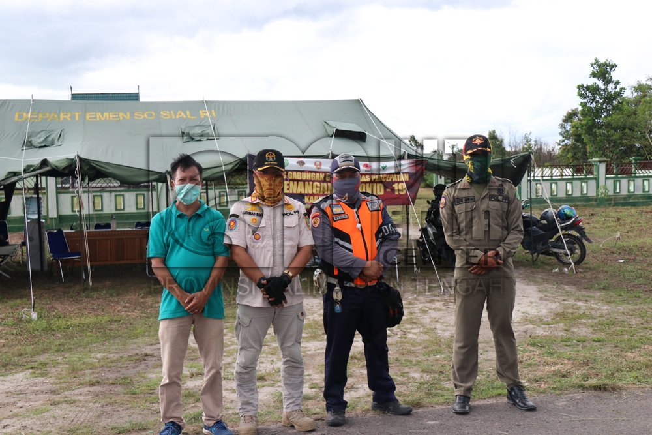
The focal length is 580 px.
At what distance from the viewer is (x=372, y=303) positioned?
151 inches

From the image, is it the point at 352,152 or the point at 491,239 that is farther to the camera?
the point at 352,152

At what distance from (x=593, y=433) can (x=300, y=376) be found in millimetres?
1807

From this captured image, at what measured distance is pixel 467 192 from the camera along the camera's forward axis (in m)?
4.11

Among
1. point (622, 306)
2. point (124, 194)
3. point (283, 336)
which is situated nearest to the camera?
point (283, 336)

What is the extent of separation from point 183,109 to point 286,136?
2.30 m

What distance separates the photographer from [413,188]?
9703 millimetres

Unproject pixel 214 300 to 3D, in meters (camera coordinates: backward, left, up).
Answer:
(-3.65, 0.70, -0.52)

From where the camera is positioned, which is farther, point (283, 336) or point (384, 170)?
point (384, 170)

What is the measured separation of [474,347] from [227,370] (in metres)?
2.29

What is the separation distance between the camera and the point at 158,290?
944cm

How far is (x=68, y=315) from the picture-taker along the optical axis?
25.0 ft

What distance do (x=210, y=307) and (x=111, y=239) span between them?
784cm

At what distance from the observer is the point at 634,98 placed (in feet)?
88.6

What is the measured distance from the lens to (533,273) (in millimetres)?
9883

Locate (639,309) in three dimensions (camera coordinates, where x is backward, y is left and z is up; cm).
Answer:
(-714, -385, -113)

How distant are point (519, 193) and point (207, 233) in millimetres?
16145

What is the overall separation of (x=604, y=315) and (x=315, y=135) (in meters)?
6.16

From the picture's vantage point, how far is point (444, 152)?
10.1 meters

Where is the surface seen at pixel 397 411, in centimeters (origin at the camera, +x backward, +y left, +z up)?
(-388, -48, -129)

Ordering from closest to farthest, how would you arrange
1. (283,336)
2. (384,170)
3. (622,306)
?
(283,336)
(622,306)
(384,170)

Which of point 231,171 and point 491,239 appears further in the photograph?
point 231,171

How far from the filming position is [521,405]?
3896mm
